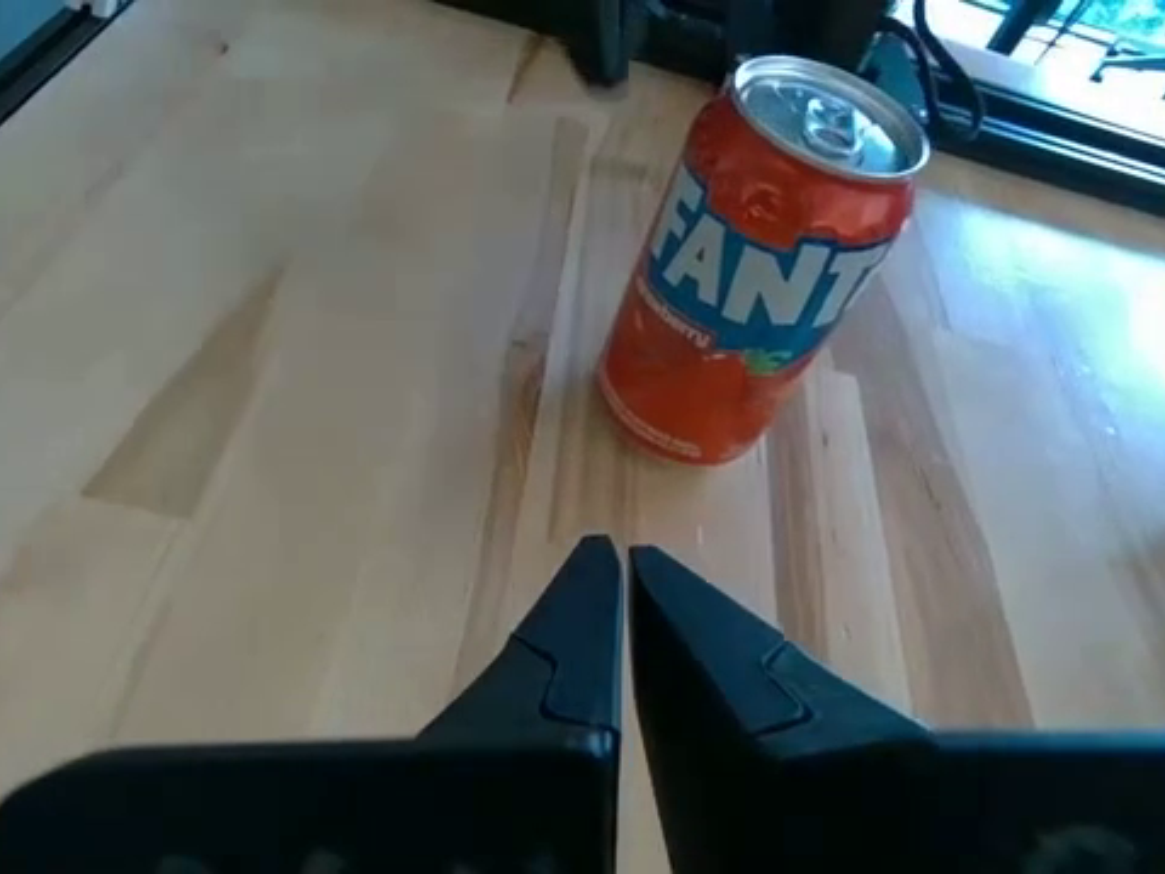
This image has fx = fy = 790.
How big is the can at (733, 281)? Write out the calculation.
Physical span ≈ 12.8 cm
Edges: (640, 440), (854, 79)
Span in pixels = √((854 - 640)² + (440 - 79)²) = 420 px
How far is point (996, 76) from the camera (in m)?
0.56
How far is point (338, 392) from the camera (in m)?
0.27
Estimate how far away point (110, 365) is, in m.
0.25
